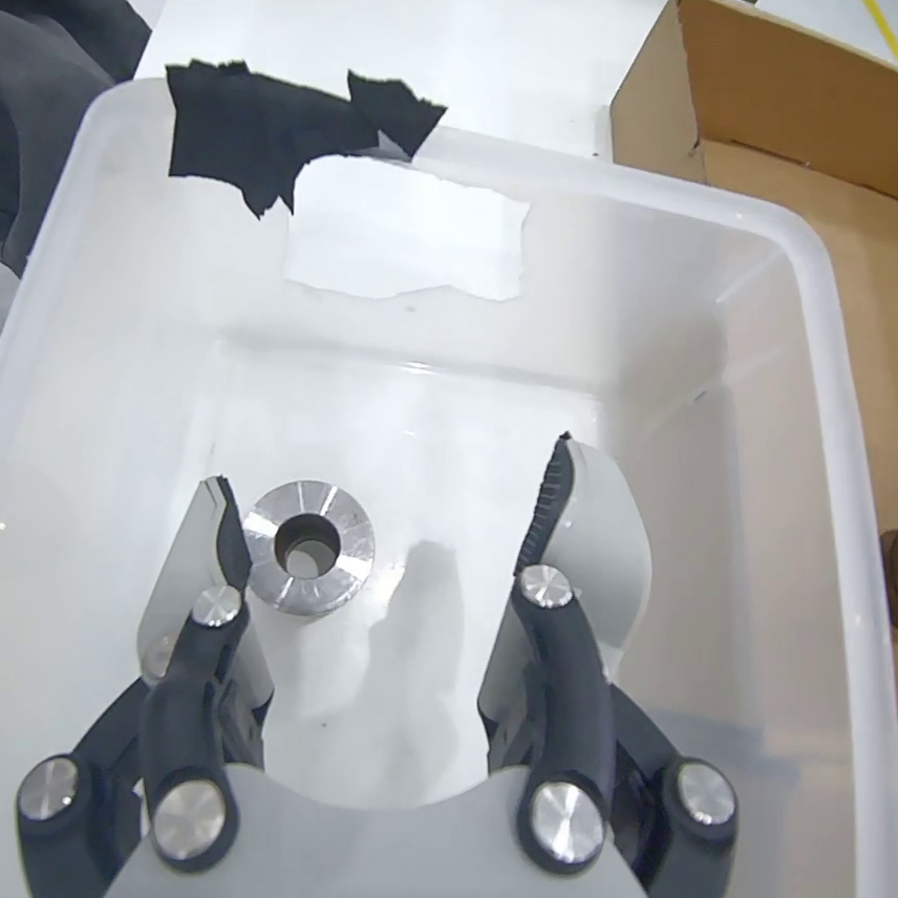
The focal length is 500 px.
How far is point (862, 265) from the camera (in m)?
0.268
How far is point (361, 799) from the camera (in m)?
0.168
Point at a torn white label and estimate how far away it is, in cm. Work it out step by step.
Location: (372, 229)
Edges: (290, 220), (520, 243)
Size in pixels = sqrt((520 - 290)**2 + (243 - 220)**2) = 231 px
Actual size ~ 7.0 cm
Depth = focal length * actual size / size in pixels = 500 * 7.0 / 231 = 15.2 cm
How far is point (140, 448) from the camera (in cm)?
18.0
